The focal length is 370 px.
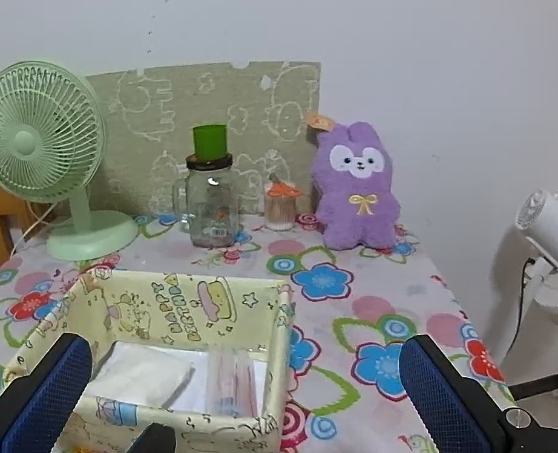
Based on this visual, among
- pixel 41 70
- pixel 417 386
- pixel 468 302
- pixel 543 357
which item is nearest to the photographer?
pixel 417 386

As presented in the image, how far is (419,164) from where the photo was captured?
684 mm

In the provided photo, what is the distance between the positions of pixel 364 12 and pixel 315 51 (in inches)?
4.66

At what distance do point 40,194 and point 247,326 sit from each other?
375mm

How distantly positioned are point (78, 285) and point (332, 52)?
0.541m

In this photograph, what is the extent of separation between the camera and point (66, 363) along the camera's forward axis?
86mm

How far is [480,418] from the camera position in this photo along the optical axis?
0.225 feet

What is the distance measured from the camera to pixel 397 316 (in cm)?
42.5

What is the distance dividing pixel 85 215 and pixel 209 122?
0.275 metres

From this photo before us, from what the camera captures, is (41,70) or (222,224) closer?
(41,70)

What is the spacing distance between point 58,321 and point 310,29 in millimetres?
578

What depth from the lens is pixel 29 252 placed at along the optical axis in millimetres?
554

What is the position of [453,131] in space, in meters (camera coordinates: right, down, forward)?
(0.345, -0.185, 0.658)

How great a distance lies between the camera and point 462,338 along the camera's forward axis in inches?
15.05

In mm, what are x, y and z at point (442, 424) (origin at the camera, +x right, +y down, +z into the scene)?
(44, 51, 80)

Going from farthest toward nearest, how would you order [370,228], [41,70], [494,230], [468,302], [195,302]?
1. [468,302]
2. [494,230]
3. [370,228]
4. [41,70]
5. [195,302]

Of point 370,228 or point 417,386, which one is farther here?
point 370,228

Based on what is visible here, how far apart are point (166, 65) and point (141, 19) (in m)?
0.101

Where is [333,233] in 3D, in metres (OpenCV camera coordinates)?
(0.085, 0.010, 0.573)

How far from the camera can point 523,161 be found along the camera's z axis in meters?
0.682

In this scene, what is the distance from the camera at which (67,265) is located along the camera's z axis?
1.712 ft

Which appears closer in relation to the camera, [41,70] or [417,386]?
[417,386]

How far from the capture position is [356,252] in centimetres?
57.3
